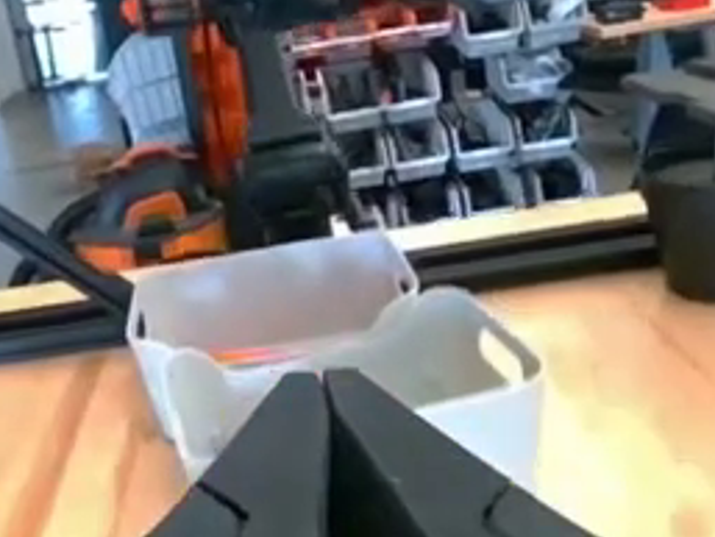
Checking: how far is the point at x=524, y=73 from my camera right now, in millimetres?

It's about 2339 millimetres away.

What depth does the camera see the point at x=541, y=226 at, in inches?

It's roughly 34.1 inches from the lens.

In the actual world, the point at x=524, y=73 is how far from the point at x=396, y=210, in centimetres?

roughly 46.7 centimetres

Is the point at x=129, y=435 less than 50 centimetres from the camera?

no

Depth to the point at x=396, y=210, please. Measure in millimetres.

It's 2409 millimetres away.

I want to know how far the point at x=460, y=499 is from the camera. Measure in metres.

Looks like 0.073 metres.

